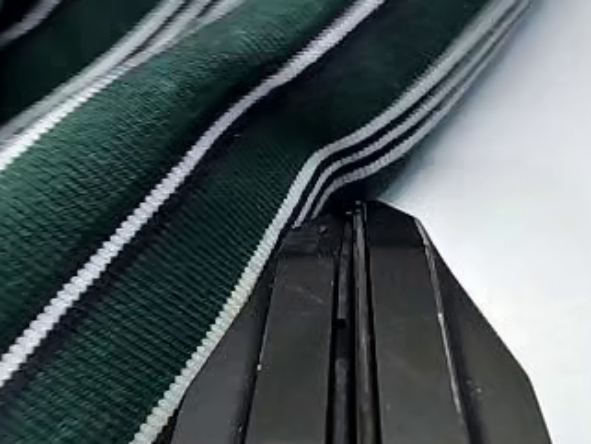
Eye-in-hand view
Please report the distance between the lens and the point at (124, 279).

Around 7.6 centimetres.

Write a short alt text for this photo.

A black gripper reaches the edge of a dark green cloth with white stripes on a pale surface.

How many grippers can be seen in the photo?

There is one gripper in view.

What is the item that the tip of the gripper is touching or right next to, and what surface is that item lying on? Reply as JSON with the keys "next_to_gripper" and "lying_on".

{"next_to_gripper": "striped fabric", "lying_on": "white surface"}

